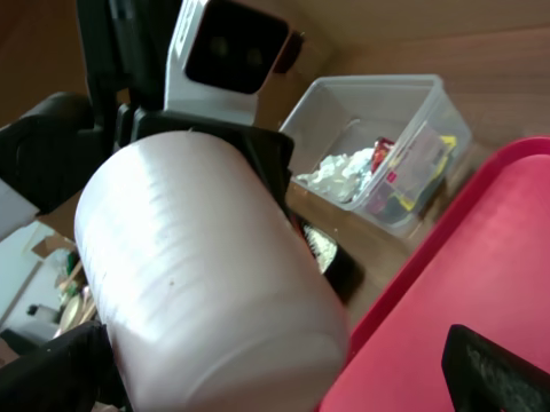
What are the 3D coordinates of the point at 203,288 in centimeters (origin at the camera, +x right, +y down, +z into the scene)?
(-1.7, 1.9, 8.6)

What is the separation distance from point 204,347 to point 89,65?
0.691 feet

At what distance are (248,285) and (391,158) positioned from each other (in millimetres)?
351

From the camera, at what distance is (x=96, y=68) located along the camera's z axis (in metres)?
0.225

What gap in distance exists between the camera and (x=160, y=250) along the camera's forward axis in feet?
0.313

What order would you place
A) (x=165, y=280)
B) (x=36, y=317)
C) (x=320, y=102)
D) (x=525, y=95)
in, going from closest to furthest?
(x=165, y=280)
(x=525, y=95)
(x=320, y=102)
(x=36, y=317)

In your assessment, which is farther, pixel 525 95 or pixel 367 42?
pixel 367 42

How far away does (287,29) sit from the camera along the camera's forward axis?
0.176 m

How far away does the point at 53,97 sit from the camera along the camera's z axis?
0.803 ft

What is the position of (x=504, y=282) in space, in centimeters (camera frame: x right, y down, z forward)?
(21.1, 7.0, 34.0)

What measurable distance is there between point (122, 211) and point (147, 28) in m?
0.150

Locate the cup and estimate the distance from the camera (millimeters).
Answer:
(197, 263), 91 millimeters

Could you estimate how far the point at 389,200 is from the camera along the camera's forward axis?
16.81 inches

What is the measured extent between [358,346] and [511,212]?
21.8 centimetres

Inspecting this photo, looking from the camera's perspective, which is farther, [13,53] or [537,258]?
[13,53]

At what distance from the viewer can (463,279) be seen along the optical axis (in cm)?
37.2

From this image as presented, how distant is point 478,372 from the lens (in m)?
0.079

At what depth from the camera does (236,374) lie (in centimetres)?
8.1
